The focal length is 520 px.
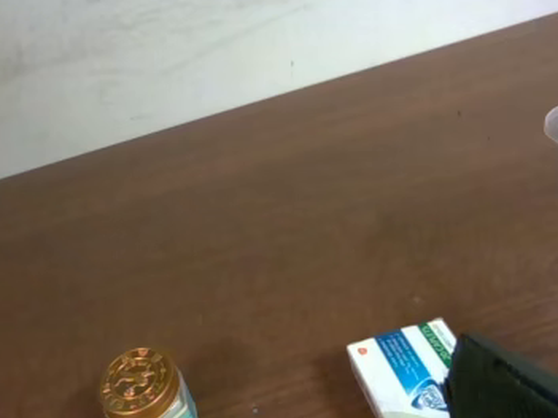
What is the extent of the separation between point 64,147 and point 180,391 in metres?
0.439

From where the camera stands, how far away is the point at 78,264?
417mm

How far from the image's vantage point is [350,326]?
1.044 feet

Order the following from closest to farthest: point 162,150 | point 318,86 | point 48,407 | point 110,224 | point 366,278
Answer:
point 48,407
point 366,278
point 110,224
point 162,150
point 318,86

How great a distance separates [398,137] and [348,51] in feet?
0.590

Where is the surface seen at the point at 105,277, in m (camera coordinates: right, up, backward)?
(-0.137, -0.054, -0.397)

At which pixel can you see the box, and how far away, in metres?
(407, 372), 0.255 metres

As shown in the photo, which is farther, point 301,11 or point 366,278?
point 301,11

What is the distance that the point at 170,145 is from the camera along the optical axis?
22.53 inches

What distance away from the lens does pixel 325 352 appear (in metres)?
0.307

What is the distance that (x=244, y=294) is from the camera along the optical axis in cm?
35.6

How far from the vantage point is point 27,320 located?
0.371 metres

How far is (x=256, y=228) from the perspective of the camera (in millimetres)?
415

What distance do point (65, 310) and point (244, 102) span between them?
1.127 feet

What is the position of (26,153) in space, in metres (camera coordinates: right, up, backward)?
(-0.306, 0.067, -0.587)

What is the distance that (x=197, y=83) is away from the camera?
59.5 centimetres

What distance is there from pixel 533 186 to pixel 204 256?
243mm

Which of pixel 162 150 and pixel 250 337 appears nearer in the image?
pixel 250 337
